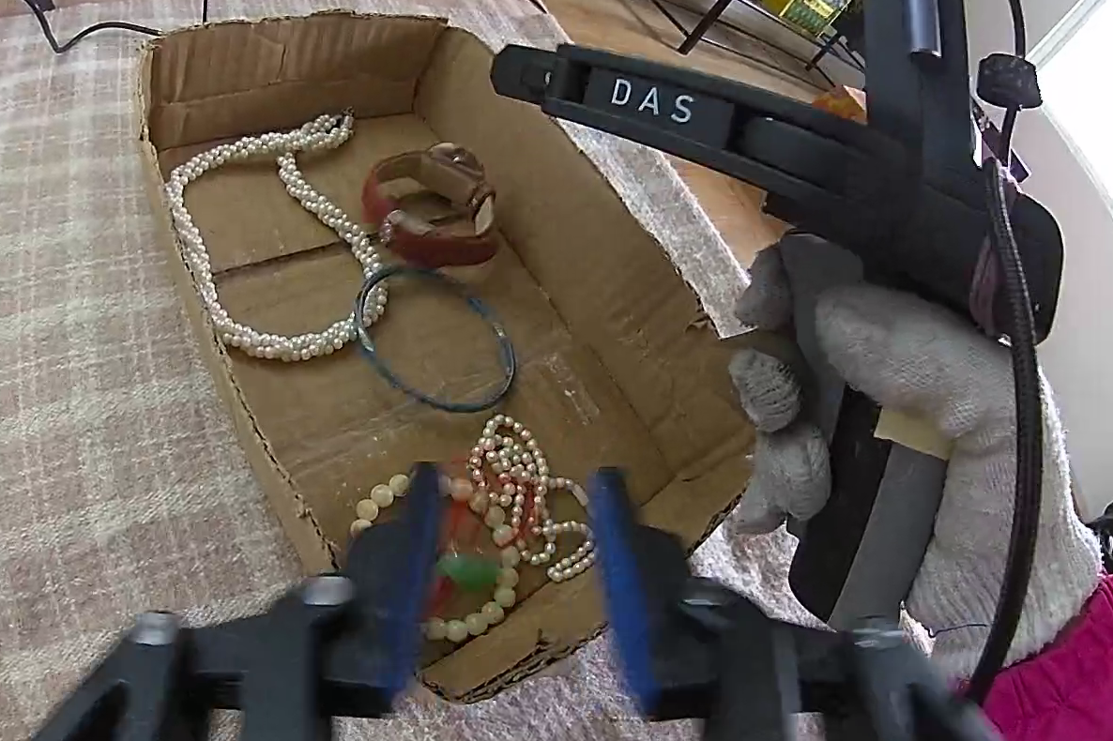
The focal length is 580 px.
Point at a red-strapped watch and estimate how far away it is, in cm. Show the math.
Pixel: (451, 173)
Edge pixels: (363, 212), (493, 200)
Span in pixels = √((493 - 363)² + (212 - 200)²) = 131 px
Real span ≈ 6.0 cm
Depth = focal length · real span / span in pixels = 580 · 6.0 / 131 = 26.6 cm
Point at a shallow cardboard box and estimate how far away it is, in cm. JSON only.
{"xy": [623, 380], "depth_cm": 26.2}
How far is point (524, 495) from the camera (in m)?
0.211
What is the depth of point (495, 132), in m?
0.278
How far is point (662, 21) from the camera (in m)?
1.680
